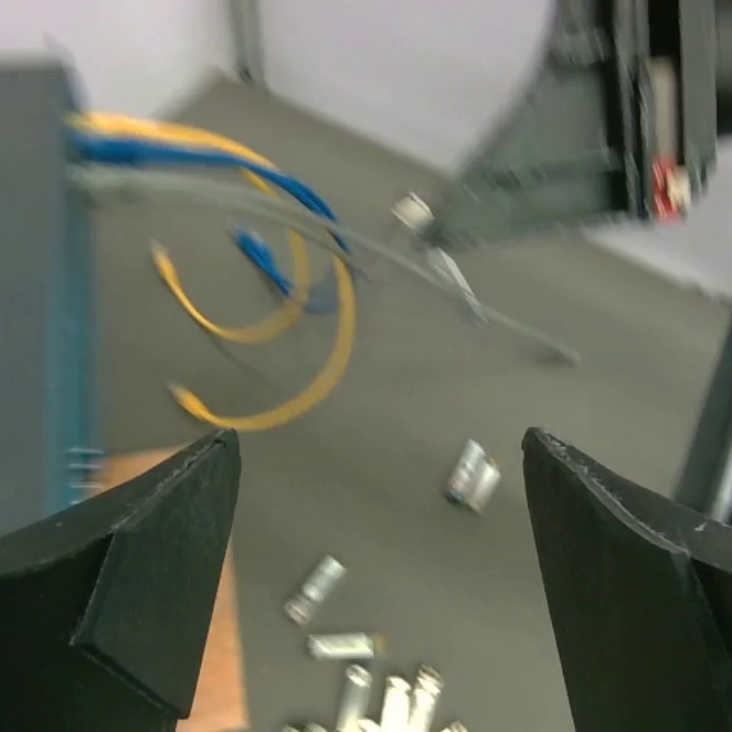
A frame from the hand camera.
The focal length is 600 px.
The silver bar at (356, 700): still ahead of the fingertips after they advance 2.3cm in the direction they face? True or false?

False

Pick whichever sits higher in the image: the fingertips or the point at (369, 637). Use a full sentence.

In the image, the fingertips appear higher than the point at (369, 637).

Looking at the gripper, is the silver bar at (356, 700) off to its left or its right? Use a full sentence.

The side of the gripper that the silver bar at (356, 700) is on is the left.

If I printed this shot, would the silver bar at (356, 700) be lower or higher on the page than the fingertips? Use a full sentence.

The silver bar at (356, 700) is lower in the shot.

